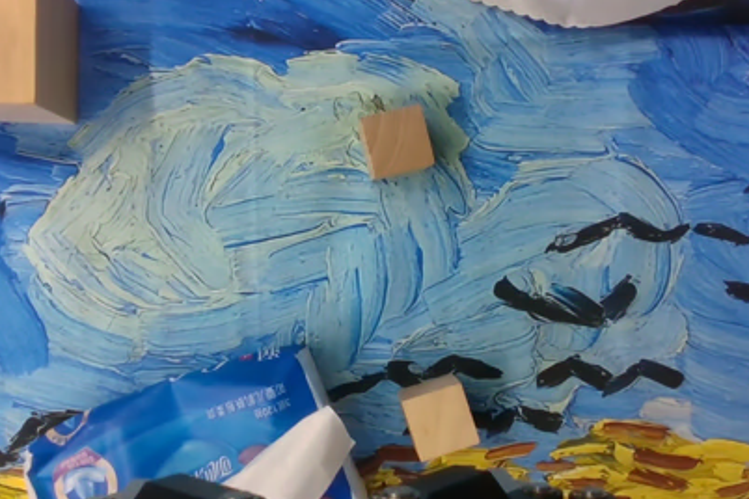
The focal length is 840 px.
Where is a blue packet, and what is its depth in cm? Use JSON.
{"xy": [189, 427], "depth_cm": 38.5}
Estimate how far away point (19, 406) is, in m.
0.420
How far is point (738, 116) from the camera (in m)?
0.428
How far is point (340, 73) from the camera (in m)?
0.423
